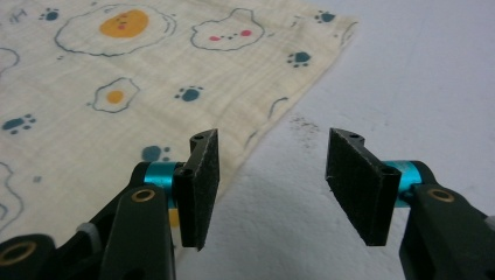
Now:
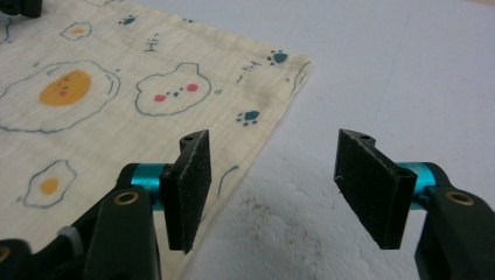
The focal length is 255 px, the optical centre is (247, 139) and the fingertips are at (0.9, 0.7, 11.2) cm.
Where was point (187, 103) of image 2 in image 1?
[241, 43]
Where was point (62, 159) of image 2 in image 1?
[125, 77]
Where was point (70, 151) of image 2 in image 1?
[132, 72]
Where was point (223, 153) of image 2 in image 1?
[276, 85]
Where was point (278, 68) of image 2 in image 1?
[325, 26]
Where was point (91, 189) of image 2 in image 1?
[153, 101]
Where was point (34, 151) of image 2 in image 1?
[98, 69]
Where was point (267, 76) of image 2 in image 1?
[316, 30]
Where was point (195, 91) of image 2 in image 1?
[249, 35]
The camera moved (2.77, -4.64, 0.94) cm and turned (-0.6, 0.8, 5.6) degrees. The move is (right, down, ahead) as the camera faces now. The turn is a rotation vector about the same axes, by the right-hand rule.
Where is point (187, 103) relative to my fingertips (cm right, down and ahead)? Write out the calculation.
Same point in image 1: (241, 43)
Lens distortion: small
Corrected for the turn = (241, 43) rotated by (0.6, -0.8, -5.6) degrees = (228, 41)
Parallax in y = 41 - 103 = -62 px
Pixels from centre = 41 - 139 = -98 px
Depth = (focal length * move down - pixels from centre * move ahead) / parallax = (255 * (-4.64) - (-98) * 0.94) / (-62) = (-1183.2 - (-92.12)) / (-62) = -1091.08 / (-62) = 17.6 cm
Right of the camera = (x - centre x) * depth / focal length = (187 - 247) * 17.6 / 255 = -4.1 cm
Down from the camera = (y - centre y) * depth / focal length = (103 - 139) * 17.6 / 255 = -2.5 cm
From the fingertips = (right, down, depth) - fingertips = (-4.1, -2.5, 17.6) - (0.9, 0.7, 11.2) = (-5.0, -3.2, 6.4) cm
Would closing now pinch that exact spot? no
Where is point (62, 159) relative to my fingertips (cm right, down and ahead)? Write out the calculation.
Same point in image 1: (125, 77)
Lens distortion: small
Corrected for the turn = (125, 77) rotated by (0.6, -0.8, -5.6) degrees = (115, 86)
Parallax in y = 86 - 159 = -73 px
Pixels from centre = 86 - 139 = -53 px
Depth = (focal length * move down - pixels from centre * move ahead) / parallax = (255 * (-4.64) - (-53) * 0.94) / (-73) = (-1183.2 - (-49.82)) / (-73) = -1133.38 / (-73) = 15.5 cm
Right of the camera: about -11.4 cm
Down from the camera: about 1.2 cm
From the fingertips = (right, down, depth) - fingertips = (-11.4, 1.2, 15.5) - (0.9, 0.7, 11.2) = (-12.3, 0.5, 4.3) cm
Would closing now pinch that exact spot? no
